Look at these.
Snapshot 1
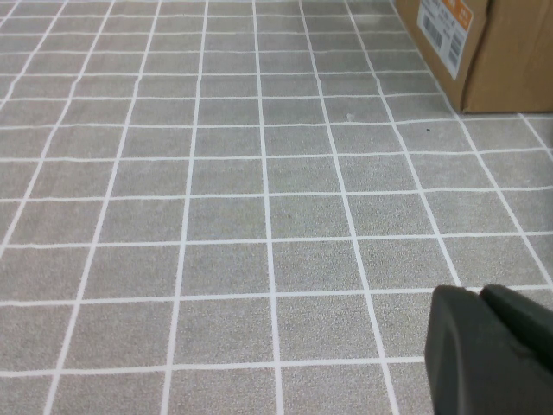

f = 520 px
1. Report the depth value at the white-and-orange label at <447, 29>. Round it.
About 41 centimeters.
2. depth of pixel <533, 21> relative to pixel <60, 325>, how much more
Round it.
About 8 centimeters.
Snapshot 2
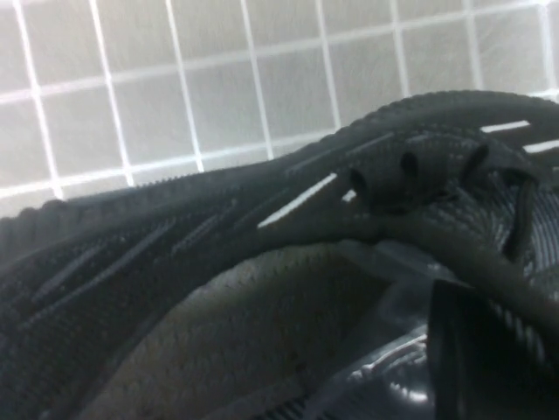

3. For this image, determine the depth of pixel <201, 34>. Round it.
About 29 centimeters.
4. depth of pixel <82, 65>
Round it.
About 29 centimeters.
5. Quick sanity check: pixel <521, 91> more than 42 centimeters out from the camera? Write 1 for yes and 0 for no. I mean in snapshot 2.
0
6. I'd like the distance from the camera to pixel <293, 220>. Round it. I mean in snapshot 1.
About 32 centimeters.
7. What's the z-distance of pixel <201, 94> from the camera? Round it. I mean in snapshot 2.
About 29 centimeters.
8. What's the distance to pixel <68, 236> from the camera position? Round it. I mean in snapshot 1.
About 31 centimeters.
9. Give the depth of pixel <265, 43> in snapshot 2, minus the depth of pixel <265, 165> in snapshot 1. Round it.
-6 centimeters.
